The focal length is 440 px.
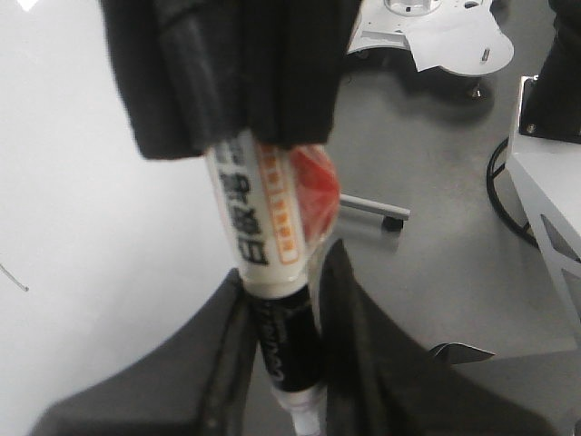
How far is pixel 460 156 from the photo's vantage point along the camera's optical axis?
1383 millimetres

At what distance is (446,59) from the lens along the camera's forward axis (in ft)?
4.713

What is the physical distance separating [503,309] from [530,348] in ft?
0.337

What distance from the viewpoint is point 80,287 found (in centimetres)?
34.5

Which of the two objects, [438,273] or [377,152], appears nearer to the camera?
[438,273]

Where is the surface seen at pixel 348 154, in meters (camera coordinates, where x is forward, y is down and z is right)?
(1.439, -0.139, 0.184)

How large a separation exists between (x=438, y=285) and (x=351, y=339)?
1.149 meters

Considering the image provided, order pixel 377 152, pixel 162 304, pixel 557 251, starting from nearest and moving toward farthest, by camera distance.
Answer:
pixel 162 304 < pixel 557 251 < pixel 377 152

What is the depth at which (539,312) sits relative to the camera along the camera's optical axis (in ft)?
3.609

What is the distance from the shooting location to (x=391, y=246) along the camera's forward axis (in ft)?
4.041

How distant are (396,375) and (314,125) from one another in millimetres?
42

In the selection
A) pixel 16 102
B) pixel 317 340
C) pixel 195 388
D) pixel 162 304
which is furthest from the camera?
pixel 162 304

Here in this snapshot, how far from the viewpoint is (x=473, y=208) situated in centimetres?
127.8

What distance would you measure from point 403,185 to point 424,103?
1.181 ft

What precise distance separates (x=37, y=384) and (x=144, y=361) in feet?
1.027

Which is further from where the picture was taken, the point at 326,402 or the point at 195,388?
the point at 326,402

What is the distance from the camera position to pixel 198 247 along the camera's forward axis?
0.431 m

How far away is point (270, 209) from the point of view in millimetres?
75

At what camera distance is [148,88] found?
67 millimetres

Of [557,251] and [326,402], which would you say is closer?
[326,402]

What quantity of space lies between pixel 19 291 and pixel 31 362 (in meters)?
0.053

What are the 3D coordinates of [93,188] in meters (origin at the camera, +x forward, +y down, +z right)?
(0.355, -0.007, -0.157)

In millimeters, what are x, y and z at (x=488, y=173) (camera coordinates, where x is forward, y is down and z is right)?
(1332, -71, 587)
